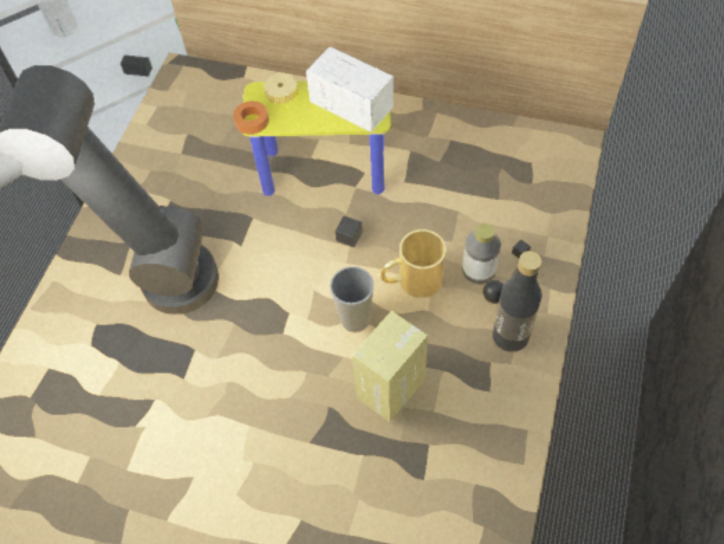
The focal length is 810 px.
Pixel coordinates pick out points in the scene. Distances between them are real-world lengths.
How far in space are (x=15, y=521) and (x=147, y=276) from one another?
41.3cm

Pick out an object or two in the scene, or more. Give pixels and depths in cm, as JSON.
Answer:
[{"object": "cup", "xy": [352, 290], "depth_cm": 132.6}, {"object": "box", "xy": [390, 365], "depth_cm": 114.1}, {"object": "block", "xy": [348, 231], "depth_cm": 140.8}]

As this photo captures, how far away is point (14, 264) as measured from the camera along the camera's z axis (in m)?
2.259

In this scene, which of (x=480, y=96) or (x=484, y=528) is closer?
(x=484, y=528)

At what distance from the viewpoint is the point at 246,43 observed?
1.735m

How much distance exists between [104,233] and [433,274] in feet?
1.991

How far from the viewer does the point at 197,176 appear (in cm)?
152.9

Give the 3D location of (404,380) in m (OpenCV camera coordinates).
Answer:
(0.062, 0.160, 1.195)

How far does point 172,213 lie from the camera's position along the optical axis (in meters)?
1.305

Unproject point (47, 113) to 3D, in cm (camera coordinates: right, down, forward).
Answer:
(-39.6, -20.1, 102.2)

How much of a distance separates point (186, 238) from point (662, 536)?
39.60 inches

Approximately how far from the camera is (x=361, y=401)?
1281mm

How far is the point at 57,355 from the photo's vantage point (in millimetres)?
1344

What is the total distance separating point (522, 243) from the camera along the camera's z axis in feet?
4.584

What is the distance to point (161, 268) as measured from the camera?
1266 mm

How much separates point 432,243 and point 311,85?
0.329 metres

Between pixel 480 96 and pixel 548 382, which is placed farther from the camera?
pixel 480 96
